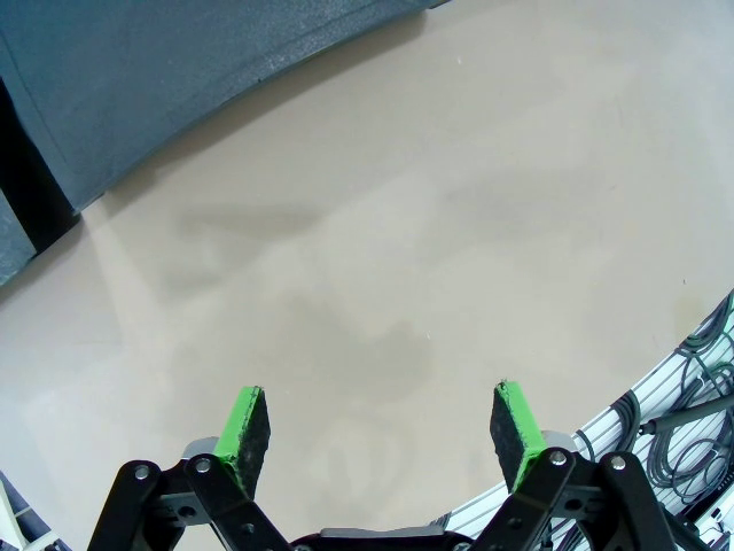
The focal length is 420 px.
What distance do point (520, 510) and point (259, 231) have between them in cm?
19.7

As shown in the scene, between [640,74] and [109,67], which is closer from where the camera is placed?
[109,67]

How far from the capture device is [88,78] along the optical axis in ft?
0.457

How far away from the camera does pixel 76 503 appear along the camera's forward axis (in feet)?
0.826

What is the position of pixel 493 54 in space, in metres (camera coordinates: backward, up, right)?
(-0.223, 0.140, 0.080)

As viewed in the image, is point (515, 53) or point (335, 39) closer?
point (335, 39)

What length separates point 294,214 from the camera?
0.230 m

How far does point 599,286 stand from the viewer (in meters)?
0.260

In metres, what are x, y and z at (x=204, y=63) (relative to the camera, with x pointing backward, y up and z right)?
(-0.151, 0.092, -0.069)

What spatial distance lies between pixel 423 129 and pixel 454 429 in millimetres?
197

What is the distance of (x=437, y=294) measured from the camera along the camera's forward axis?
248 mm

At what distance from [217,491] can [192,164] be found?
19.1cm

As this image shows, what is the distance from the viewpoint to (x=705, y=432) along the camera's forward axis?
1.616ft

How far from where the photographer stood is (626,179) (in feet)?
0.813

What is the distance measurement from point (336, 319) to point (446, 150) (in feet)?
0.391

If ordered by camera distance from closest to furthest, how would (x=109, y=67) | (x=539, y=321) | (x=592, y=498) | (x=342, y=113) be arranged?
(x=592, y=498) → (x=109, y=67) → (x=342, y=113) → (x=539, y=321)

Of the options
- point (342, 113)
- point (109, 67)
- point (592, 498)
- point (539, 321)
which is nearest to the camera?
point (592, 498)

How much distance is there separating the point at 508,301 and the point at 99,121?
0.250 metres

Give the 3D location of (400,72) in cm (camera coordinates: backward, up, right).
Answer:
(-22.1, 12.1, 2.0)

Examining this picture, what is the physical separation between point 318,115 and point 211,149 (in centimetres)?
6.4

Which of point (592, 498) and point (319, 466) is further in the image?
point (319, 466)

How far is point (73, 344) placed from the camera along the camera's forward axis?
0.229 m

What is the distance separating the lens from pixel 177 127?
0.521ft
